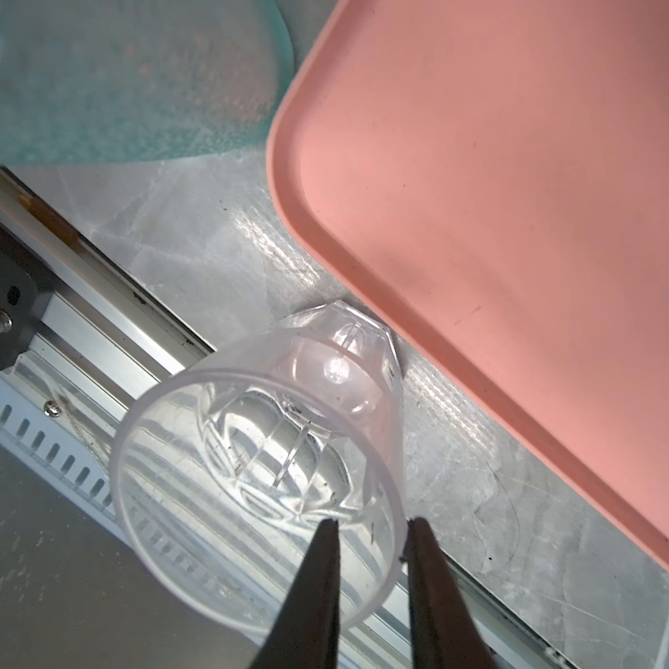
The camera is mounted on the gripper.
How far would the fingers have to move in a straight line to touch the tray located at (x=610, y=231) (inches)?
5.2 inches
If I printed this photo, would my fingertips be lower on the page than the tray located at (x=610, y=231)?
yes
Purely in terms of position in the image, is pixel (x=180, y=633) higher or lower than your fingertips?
lower
